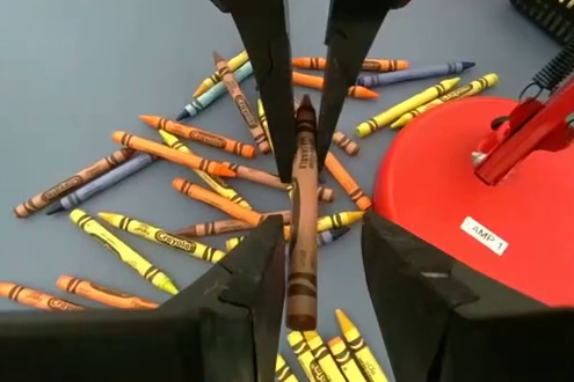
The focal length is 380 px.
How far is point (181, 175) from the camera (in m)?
0.264
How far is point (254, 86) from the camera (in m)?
0.294
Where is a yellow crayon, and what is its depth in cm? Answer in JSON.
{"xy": [153, 276], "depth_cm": 23.2}
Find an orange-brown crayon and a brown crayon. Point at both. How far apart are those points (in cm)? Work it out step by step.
Orange-brown crayon: at (136, 142), depth ≈ 26.0 cm
Brown crayon: at (113, 161), depth ≈ 26.5 cm
Offset in the image plane ≈ 2.2 cm
Depth offset = 26.5 - 26.0 = 0.5 cm
Distance = sqrt(offset in the image plane^2 + depth offset^2) = sqrt(2.2^2 + 0.5^2) = 2.3 cm
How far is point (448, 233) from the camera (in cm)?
21.7
